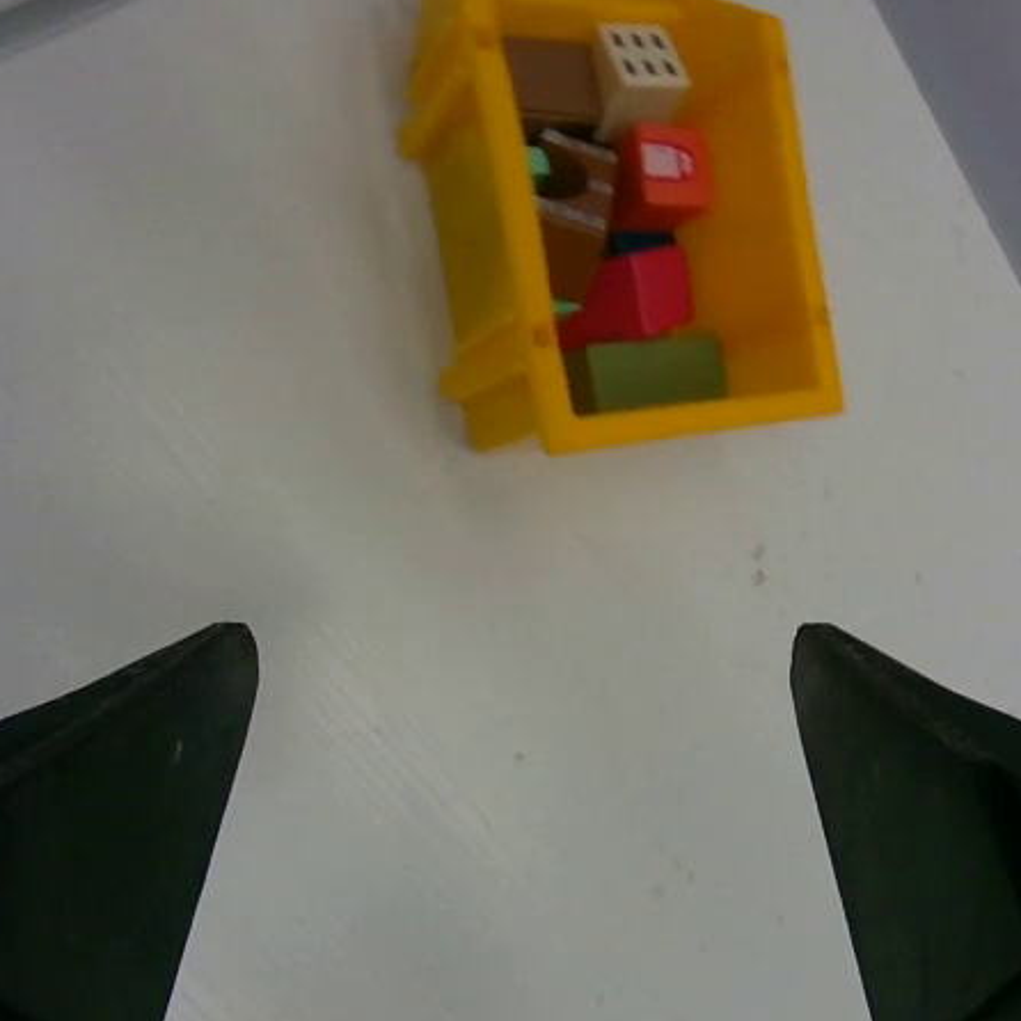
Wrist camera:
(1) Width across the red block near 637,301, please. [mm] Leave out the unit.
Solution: 29
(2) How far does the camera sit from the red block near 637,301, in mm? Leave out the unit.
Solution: 319
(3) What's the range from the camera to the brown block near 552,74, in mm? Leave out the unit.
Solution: 309
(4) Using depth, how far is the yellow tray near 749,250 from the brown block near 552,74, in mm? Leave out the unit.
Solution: 93
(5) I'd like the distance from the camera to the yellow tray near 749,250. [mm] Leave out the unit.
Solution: 325
